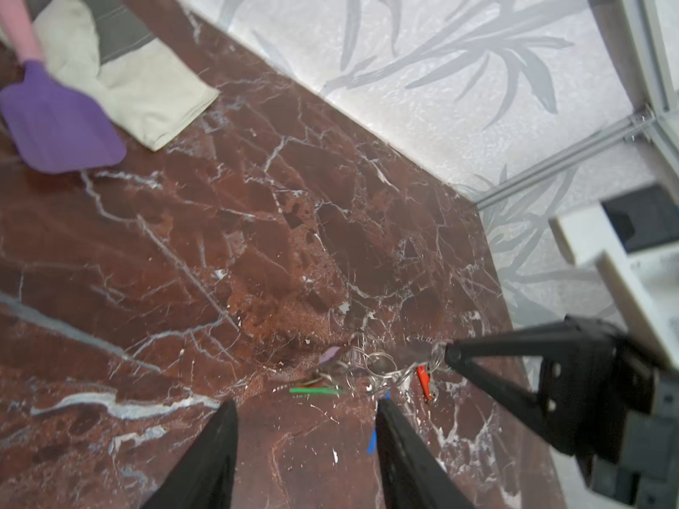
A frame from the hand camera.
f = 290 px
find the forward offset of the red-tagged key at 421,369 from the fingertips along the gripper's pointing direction roughly 0.252 meters
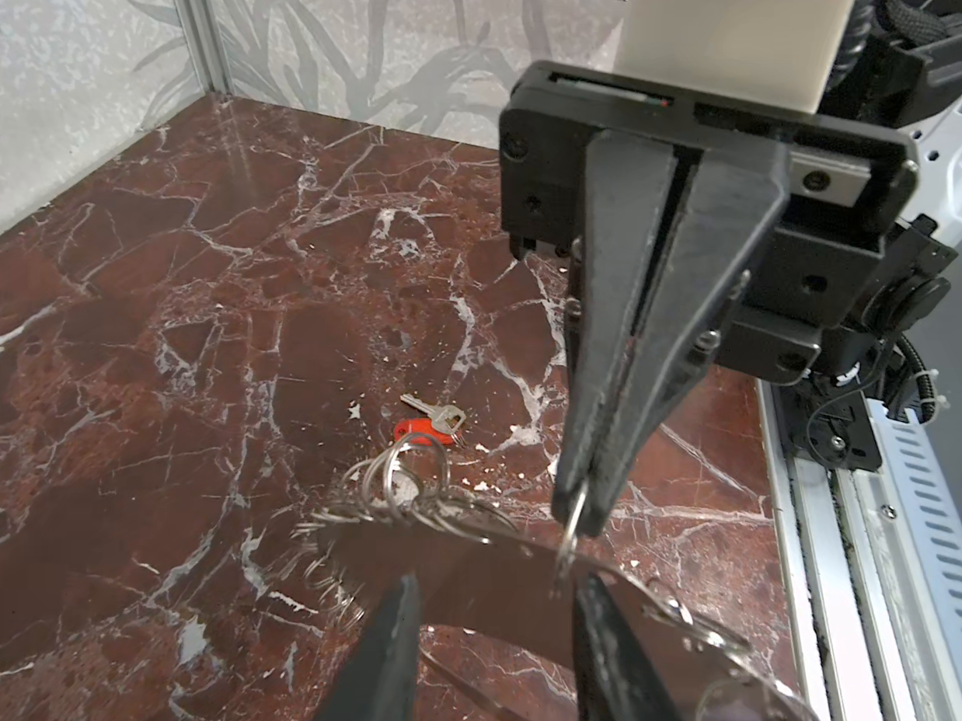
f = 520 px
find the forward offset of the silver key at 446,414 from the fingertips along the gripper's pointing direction roughly 0.262 meters
